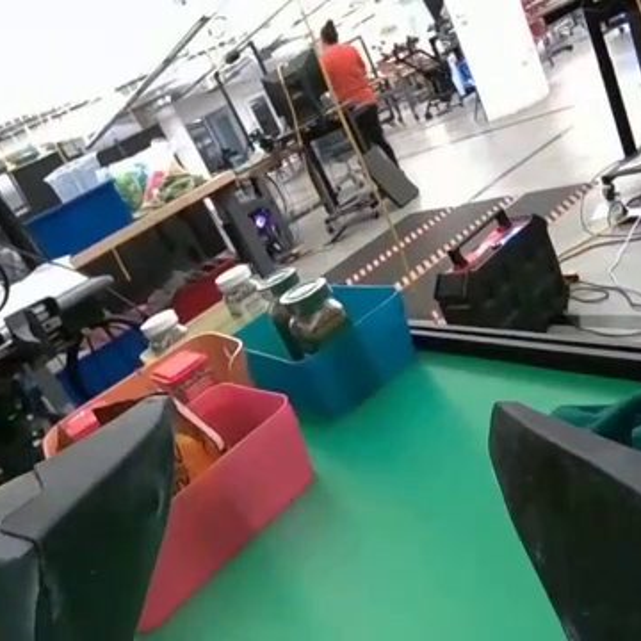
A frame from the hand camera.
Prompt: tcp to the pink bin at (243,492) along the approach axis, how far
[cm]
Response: 23.7cm

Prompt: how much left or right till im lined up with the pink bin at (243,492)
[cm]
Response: 3.8cm to the left

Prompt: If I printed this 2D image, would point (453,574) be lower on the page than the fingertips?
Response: yes

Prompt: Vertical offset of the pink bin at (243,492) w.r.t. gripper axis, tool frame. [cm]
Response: 19.3cm down

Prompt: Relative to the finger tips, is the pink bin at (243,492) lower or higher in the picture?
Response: lower

